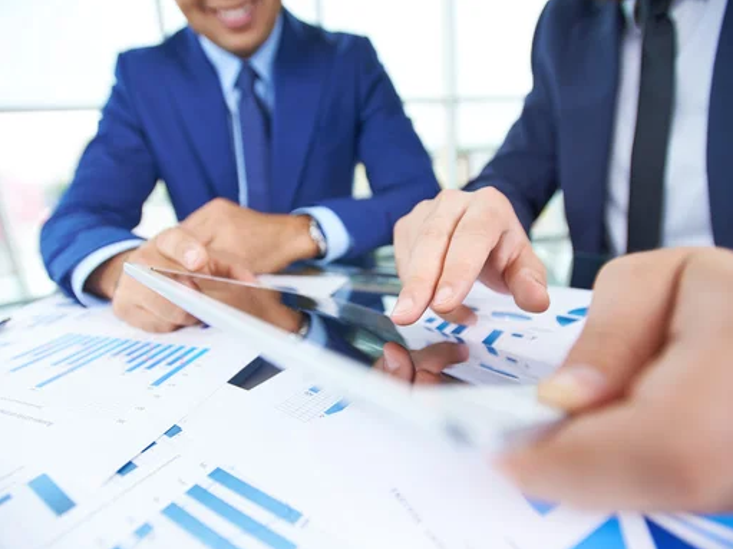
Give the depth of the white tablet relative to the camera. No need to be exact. 21 cm
